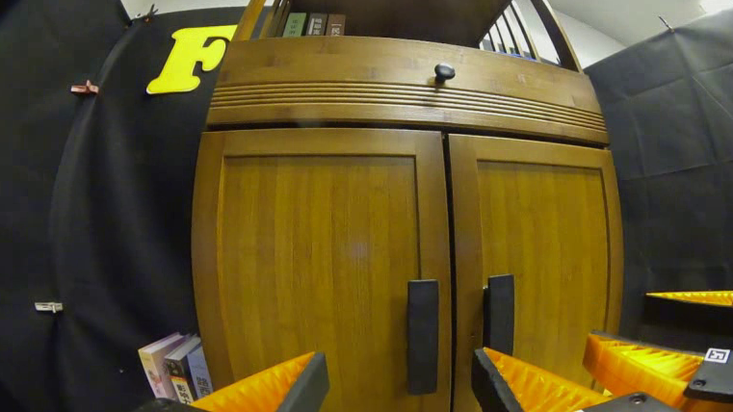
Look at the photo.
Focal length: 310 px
the spot at pixel (461, 158) depth from viewpoint: 34.0 centimeters.
est. distance the spot at pixel (401, 63) to the spot at pixel (175, 28): 97.3 centimeters.
range the spot at pixel (461, 158) to the spot at pixel (352, 171): 12.8 centimeters.
the spot at pixel (401, 63) depth value: 35.9 centimeters.
the spot at pixel (352, 171) vs the spot at pixel (298, 15) closest: The spot at pixel (352, 171).
distance to the spot at pixel (175, 28) minus distance to the spot at pixel (139, 284): 12.1 centimeters.
the spot at pixel (404, 398) observed depth: 29.6 centimeters.
